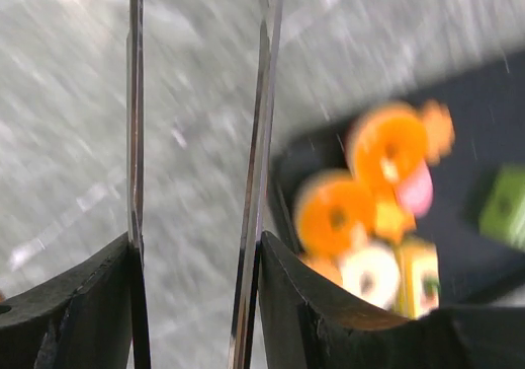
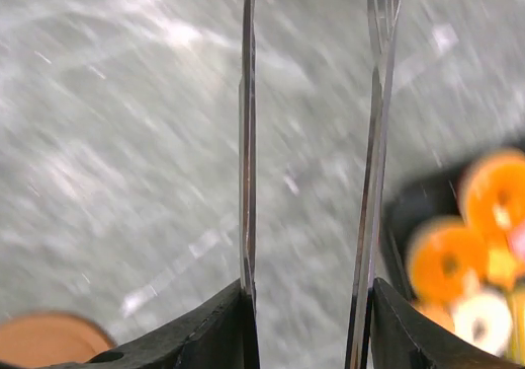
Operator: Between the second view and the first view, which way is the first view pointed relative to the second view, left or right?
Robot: right
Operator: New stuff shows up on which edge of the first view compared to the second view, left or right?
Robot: right
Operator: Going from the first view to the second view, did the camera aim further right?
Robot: no
